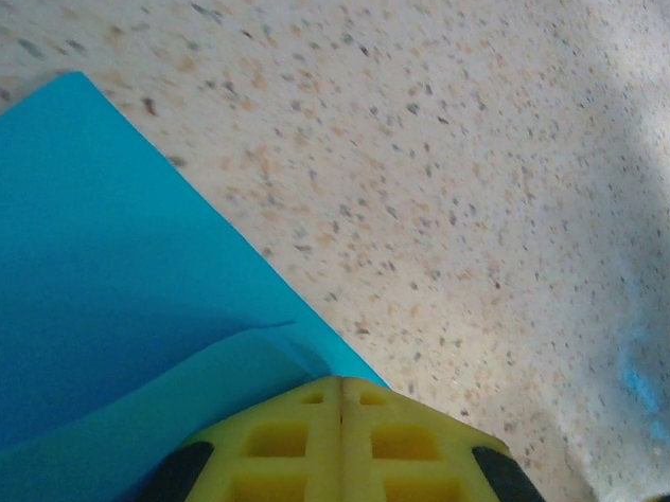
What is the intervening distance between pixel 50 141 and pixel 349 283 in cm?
6.7

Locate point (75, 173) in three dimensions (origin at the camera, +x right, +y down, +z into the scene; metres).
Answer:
(-0.045, -0.014, 0.071)

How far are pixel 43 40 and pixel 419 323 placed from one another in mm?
102

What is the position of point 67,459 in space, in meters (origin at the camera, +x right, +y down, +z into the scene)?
(-0.042, 0.033, 0.065)

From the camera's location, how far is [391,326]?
0.108m

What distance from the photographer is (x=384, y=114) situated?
113 millimetres

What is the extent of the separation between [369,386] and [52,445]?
0.055 metres

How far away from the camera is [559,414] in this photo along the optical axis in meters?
0.143

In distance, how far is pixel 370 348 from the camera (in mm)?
104

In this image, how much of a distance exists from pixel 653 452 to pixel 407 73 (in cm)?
18.8

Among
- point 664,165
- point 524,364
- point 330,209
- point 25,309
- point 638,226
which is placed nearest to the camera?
point 25,309

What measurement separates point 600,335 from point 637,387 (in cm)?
3.6

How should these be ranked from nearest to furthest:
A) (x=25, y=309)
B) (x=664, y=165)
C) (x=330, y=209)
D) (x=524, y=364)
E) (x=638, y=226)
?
1. (x=25, y=309)
2. (x=330, y=209)
3. (x=524, y=364)
4. (x=638, y=226)
5. (x=664, y=165)

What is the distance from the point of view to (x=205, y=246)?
82mm

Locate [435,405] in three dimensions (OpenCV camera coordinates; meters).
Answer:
(0.028, 0.042, 0.113)

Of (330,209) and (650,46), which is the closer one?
(330,209)

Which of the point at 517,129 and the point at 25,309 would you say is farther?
the point at 517,129

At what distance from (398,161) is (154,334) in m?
0.076

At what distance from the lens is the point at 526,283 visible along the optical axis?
140 mm

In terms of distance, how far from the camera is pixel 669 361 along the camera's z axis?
19.2cm

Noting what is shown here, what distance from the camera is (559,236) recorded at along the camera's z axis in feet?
0.503

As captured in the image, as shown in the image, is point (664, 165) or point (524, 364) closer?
point (524, 364)

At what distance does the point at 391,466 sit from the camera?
59 millimetres
